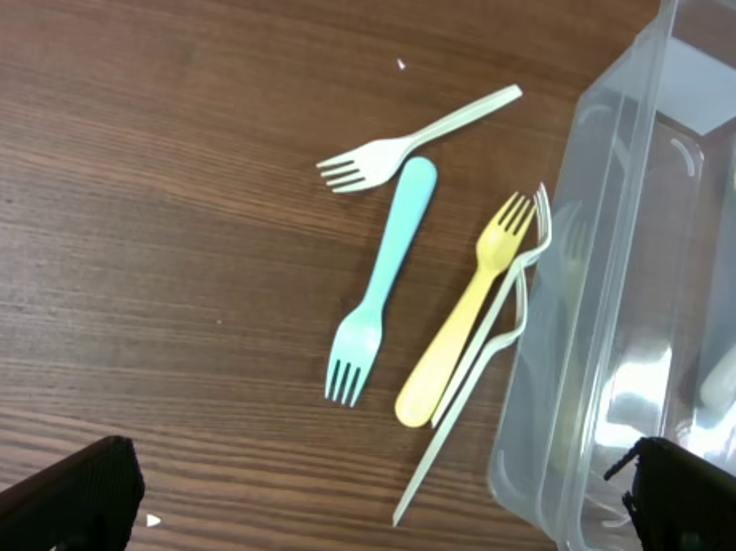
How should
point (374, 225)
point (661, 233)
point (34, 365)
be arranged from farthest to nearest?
point (661, 233) > point (374, 225) > point (34, 365)

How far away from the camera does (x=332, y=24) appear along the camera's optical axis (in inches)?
13.34

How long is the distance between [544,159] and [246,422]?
0.254 meters

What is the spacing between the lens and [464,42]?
358 millimetres

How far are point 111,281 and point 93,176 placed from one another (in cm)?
5.9

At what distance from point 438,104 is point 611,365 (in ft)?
0.672

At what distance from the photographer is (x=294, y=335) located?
29.1 cm

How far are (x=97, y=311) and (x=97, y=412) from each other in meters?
0.051

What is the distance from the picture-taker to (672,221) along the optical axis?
0.365 m

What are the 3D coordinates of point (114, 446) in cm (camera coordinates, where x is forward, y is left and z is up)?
(9.0, 4.3, -2.9)

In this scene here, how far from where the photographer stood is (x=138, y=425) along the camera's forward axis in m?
0.265

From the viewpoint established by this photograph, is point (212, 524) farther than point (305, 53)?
No

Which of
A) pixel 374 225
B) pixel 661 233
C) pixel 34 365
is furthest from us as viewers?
pixel 661 233

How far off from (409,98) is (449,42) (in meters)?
0.056

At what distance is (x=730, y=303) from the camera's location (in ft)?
1.179

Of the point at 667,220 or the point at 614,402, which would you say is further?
the point at 667,220

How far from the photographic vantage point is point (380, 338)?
300mm

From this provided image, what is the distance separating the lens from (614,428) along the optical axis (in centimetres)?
32.0

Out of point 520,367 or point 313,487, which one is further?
point 520,367

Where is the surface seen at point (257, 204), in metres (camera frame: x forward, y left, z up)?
(0.302, 0.063, 0.041)

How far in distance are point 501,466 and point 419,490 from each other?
0.169 ft

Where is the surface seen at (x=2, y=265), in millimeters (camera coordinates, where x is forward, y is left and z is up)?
(268, 184, 5)

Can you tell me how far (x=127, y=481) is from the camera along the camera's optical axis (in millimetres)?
94
